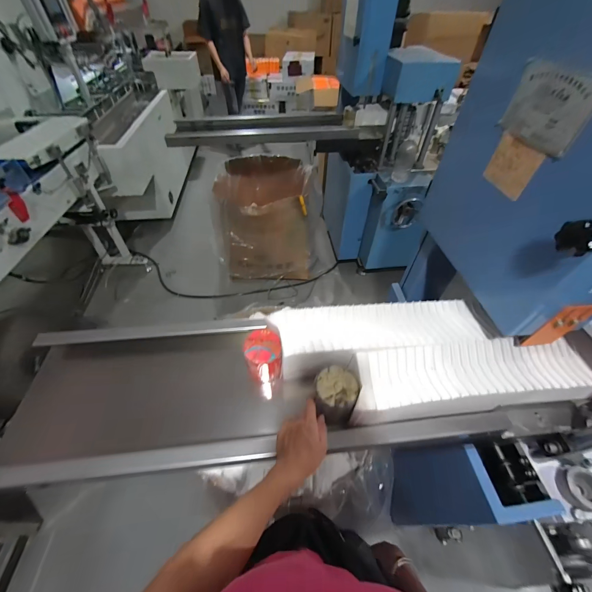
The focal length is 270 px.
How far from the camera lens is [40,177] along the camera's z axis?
4.082 ft

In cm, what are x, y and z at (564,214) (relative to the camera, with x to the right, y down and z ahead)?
(38.9, -11.8, 39.1)

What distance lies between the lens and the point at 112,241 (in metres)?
1.872

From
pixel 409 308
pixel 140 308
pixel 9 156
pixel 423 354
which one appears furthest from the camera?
pixel 140 308

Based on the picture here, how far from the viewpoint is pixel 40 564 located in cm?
103.4

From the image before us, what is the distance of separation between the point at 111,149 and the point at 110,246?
636 millimetres

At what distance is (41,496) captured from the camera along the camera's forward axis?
1.116 m

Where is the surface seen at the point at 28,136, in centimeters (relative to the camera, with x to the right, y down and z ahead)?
(-127.4, -75.7, 128.5)

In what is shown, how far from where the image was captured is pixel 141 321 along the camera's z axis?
1773mm

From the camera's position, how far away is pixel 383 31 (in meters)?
1.241

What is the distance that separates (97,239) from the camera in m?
1.913

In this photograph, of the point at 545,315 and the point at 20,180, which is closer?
the point at 545,315

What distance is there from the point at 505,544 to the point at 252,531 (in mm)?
1240

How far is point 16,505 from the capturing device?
1103 mm

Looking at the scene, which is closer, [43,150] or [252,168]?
[43,150]

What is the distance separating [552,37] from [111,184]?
221.1cm

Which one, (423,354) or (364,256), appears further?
(364,256)

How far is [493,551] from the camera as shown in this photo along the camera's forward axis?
1025mm

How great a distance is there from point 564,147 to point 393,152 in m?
1.297

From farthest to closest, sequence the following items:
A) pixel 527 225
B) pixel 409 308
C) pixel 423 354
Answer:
pixel 409 308, pixel 423 354, pixel 527 225

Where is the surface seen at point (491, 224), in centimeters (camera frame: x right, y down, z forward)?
(37.0, -13.5, 50.9)

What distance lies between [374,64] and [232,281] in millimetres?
1511

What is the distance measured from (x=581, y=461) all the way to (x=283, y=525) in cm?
70.8
